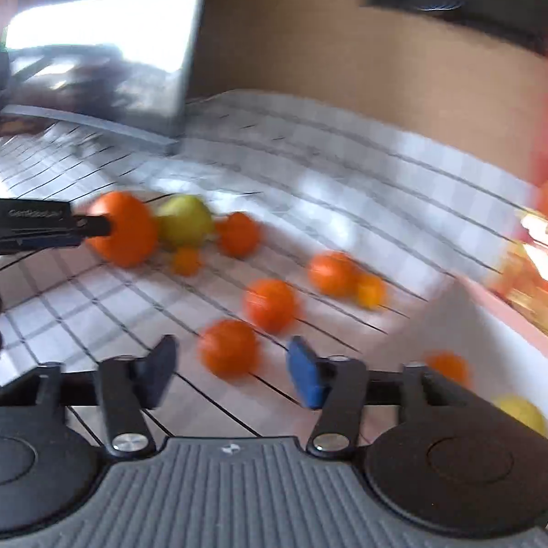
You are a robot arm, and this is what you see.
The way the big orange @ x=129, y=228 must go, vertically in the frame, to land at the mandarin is down.
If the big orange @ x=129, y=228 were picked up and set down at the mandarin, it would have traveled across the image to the right.
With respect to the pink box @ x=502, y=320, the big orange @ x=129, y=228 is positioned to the left in the frame.
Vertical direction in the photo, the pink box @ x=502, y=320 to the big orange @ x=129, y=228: up.
